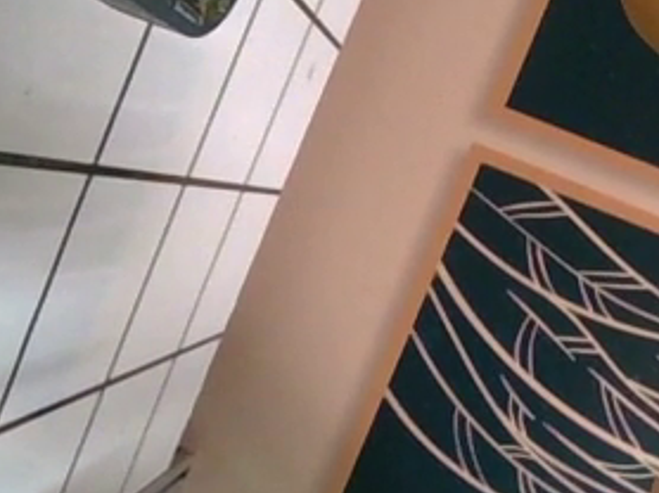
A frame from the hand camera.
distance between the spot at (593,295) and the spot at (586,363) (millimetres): 48
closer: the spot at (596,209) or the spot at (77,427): spot at (77,427)
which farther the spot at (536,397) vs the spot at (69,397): spot at (536,397)
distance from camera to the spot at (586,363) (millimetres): 649
